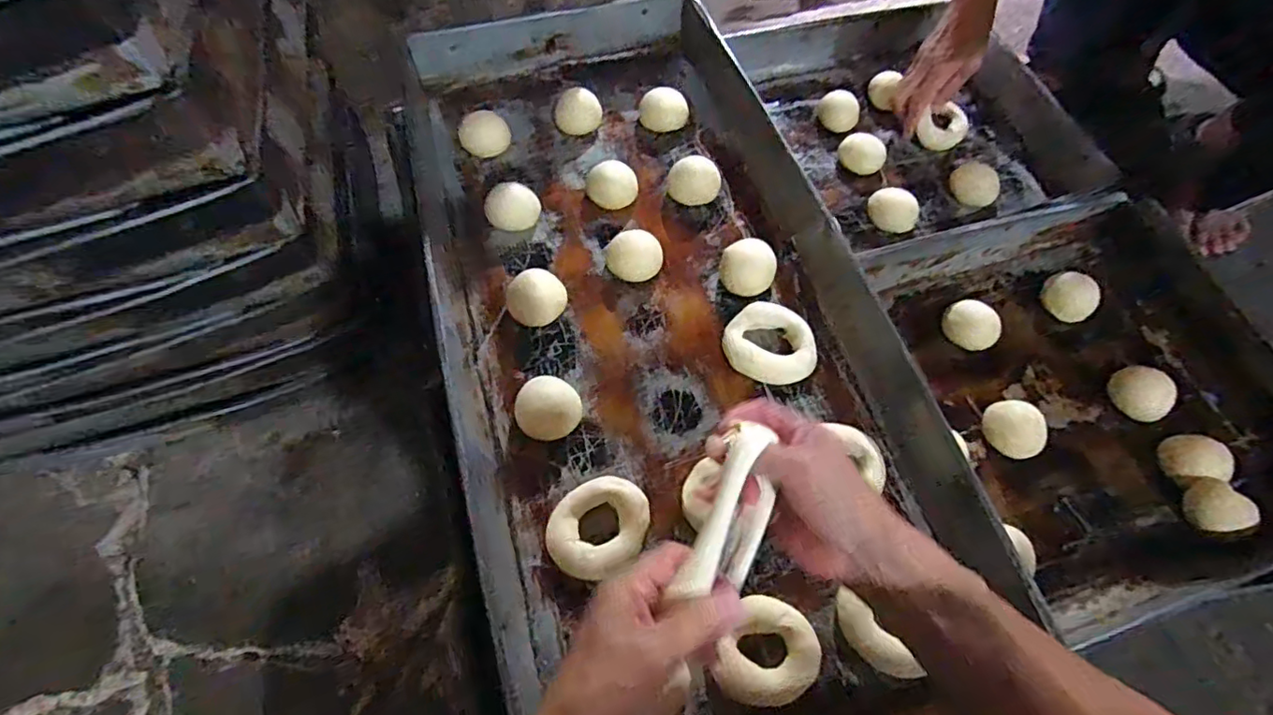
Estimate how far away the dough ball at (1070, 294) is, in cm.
66.8
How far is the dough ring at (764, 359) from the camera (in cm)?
55.8
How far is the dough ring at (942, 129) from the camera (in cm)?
79.7
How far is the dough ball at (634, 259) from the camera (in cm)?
60.9
